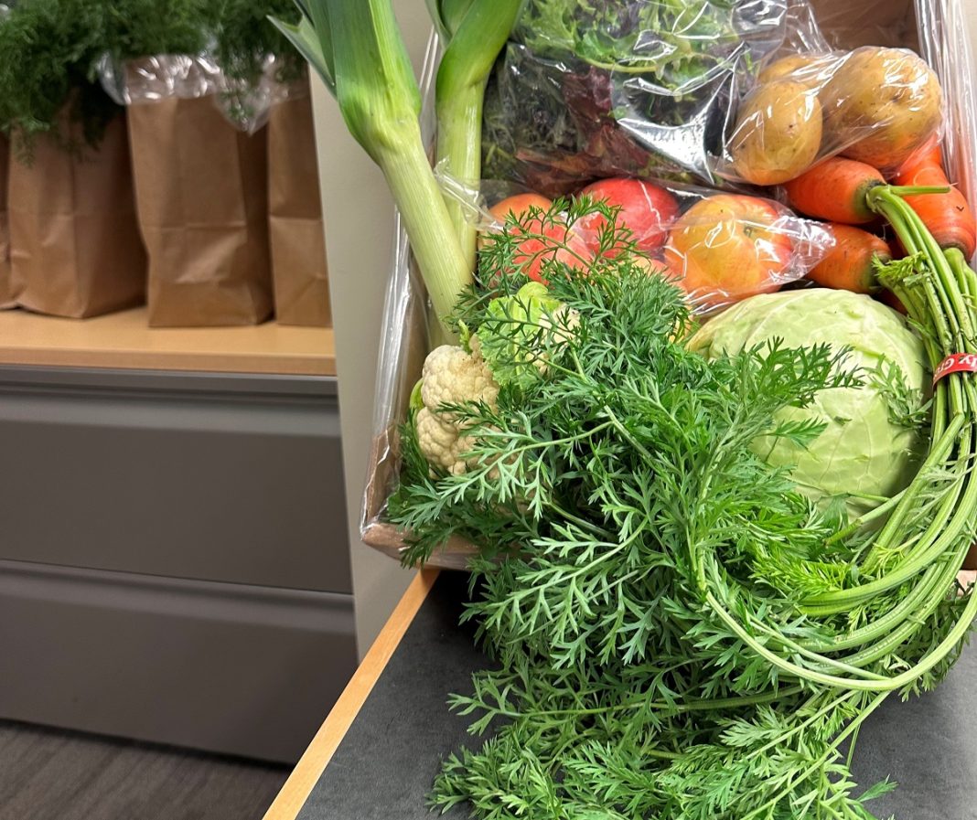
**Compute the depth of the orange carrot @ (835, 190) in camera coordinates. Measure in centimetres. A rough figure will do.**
~76 centimetres

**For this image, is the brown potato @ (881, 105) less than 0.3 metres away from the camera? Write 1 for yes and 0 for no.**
0

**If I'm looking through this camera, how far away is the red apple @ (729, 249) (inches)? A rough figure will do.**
~30 inches

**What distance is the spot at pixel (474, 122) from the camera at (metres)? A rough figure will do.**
~0.79 metres

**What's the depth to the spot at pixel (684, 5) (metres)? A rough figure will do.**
~0.75 metres

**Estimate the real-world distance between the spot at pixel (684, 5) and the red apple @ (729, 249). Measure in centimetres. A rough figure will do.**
~16 centimetres

